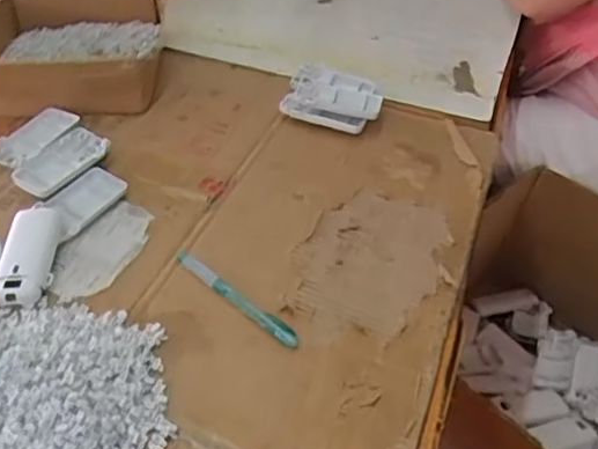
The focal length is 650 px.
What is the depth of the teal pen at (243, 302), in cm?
53.2
